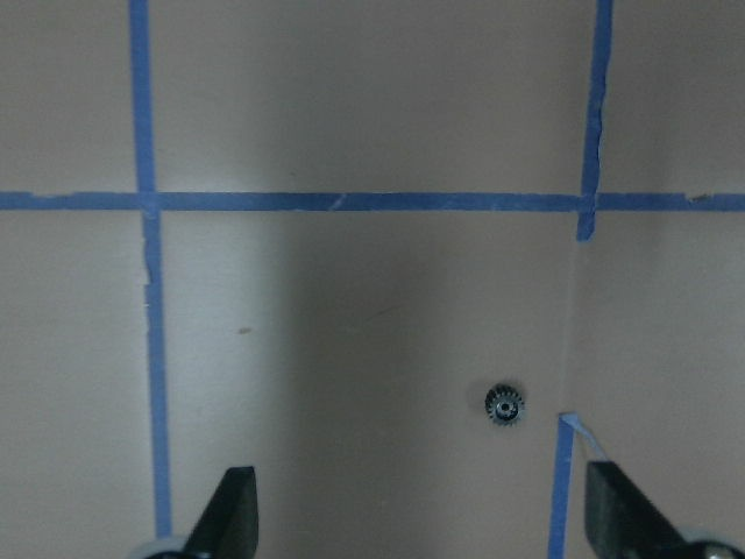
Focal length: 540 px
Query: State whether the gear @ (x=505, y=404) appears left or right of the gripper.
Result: right
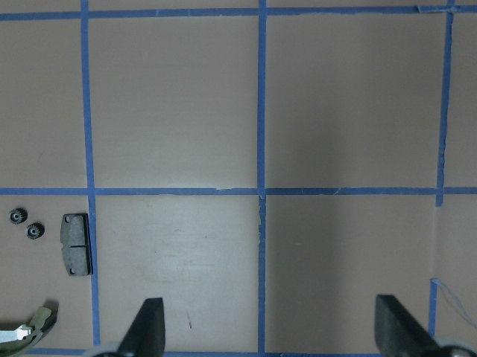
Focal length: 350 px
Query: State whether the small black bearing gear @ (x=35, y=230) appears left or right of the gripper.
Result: left
